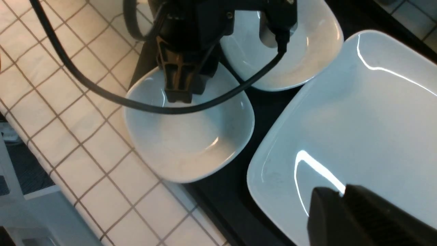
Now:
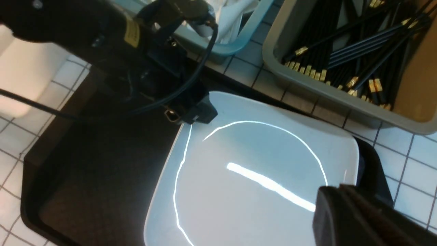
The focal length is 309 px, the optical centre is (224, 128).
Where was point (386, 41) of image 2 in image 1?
out of view
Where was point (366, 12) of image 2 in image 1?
out of view
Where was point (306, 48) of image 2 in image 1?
out of view
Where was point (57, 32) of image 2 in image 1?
moved
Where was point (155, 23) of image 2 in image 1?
moved
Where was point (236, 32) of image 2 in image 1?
out of view
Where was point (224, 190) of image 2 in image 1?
[347, 154]
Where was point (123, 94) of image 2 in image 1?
moved
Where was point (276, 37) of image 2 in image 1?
out of view
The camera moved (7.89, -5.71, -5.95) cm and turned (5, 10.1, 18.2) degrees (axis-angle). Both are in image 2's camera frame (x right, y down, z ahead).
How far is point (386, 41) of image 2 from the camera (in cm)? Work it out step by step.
Same point in image 1: out of view, so can't triangulate
Depth ≈ 46.4 cm
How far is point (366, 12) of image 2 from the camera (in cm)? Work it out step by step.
Same point in image 1: out of view, so can't triangulate
Depth ≈ 49.5 cm
